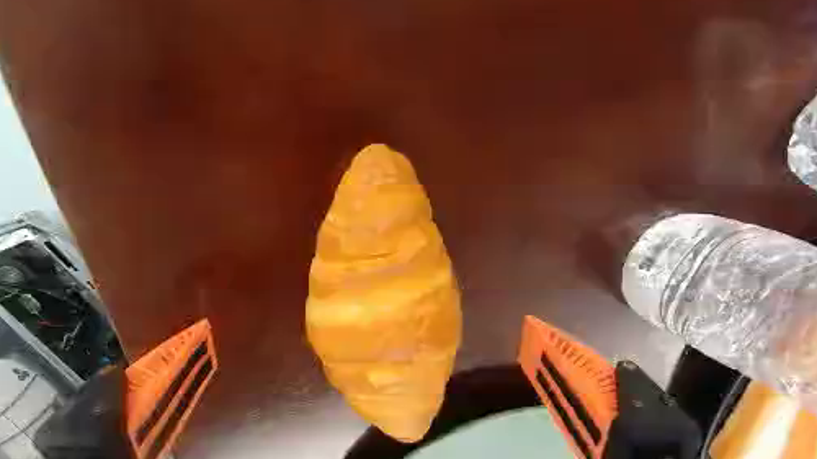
Q1. If a caption for this image read 'the croissant located at (381, 311) is on the right, the bottle located at (778, 309) is on the left', would the caption contain an error?
A1. yes

Q2. To slide the croissant located at (381, 311) horizontally in the image until it touches the bottle located at (778, 309), which way does the croissant located at (381, 311) move, right or left?
A2. right

